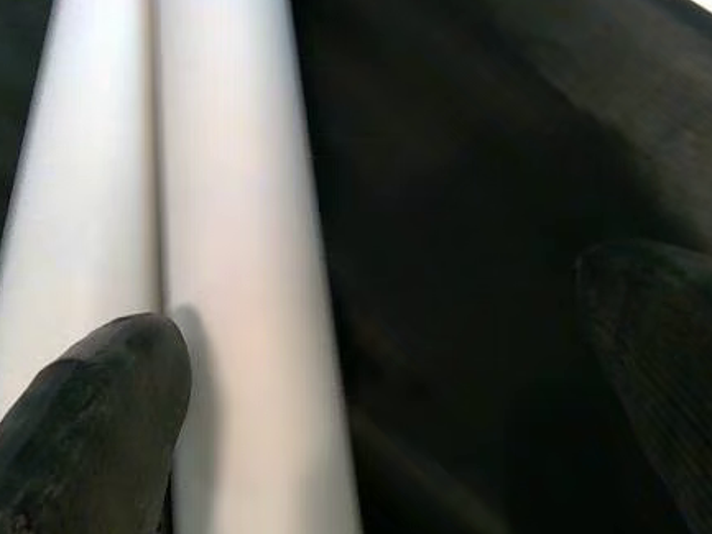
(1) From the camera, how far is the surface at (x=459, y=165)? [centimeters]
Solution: 14.2 centimeters.
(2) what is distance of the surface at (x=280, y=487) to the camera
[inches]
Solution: 4.1 inches.
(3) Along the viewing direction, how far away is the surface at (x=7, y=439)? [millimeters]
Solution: 64 millimeters.
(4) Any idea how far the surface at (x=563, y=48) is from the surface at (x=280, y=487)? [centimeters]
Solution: 11.0 centimeters.
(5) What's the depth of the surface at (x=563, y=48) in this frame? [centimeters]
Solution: 14.8 centimeters.
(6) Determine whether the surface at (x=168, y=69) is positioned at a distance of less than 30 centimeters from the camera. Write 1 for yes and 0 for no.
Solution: 1
